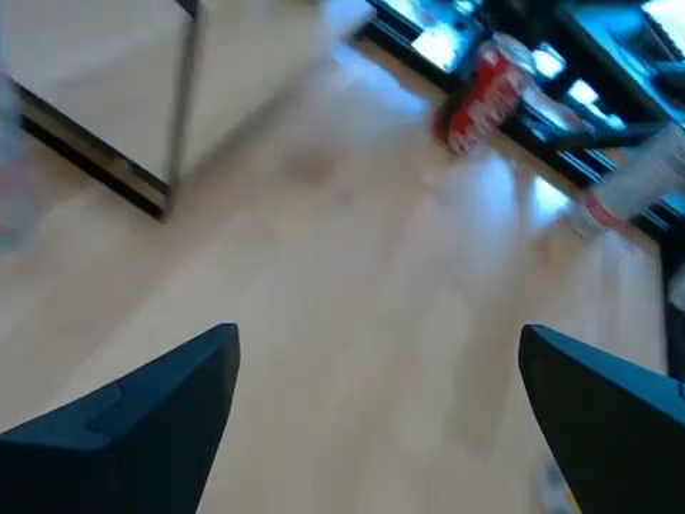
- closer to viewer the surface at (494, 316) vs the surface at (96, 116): The surface at (96, 116).
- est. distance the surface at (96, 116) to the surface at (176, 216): 8.9 centimeters.
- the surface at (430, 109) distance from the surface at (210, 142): 32.9 centimeters.
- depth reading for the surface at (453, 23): 69.5 centimeters.
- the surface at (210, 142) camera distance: 35.5 centimeters.
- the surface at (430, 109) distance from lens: 58.6 centimeters.
